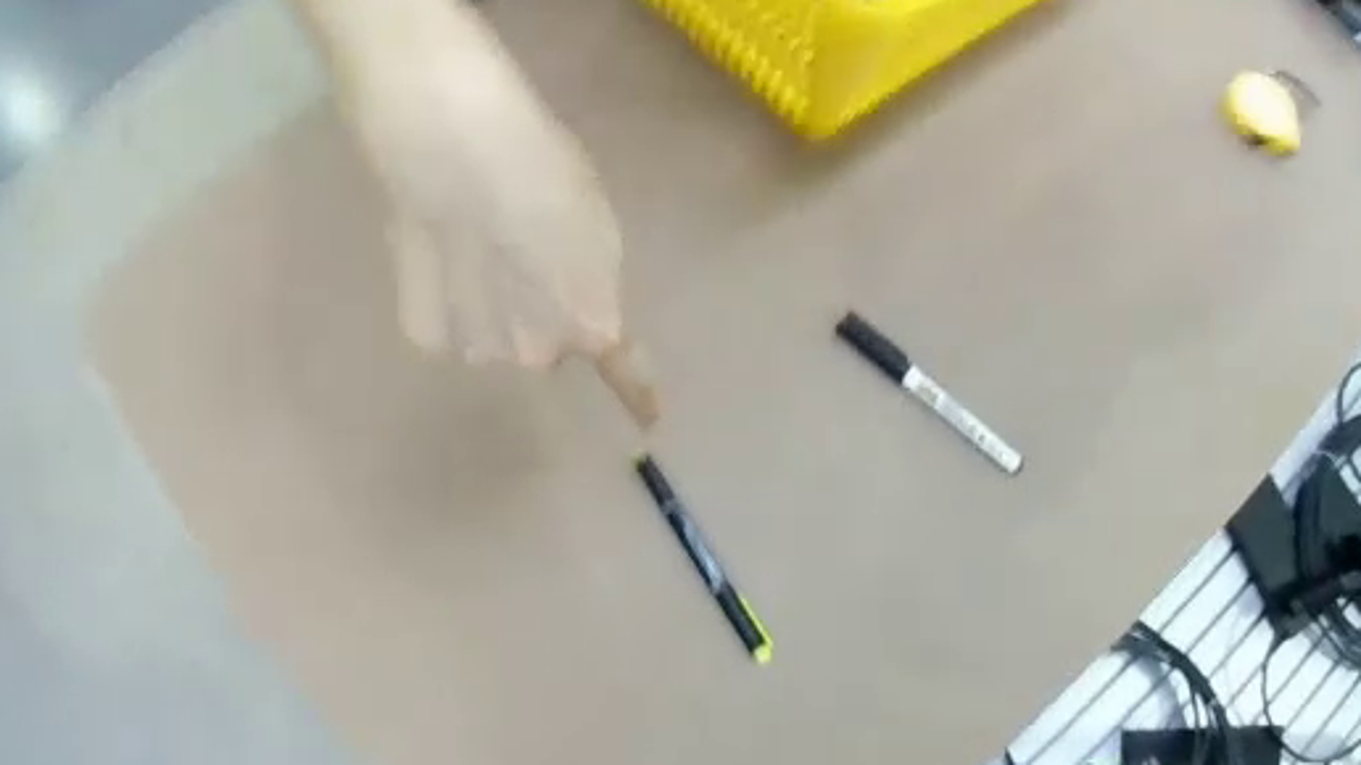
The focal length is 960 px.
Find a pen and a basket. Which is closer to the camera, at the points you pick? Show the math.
Pen: pixel (877, 349), depth: about 54.6 cm
Basket: pixel (871, 40), depth: about 42.8 cm
Depths: 42.8 < 54.6
Closer to the camera: basket
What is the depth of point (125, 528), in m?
1.327
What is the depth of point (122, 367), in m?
0.507
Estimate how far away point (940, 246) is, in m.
0.570
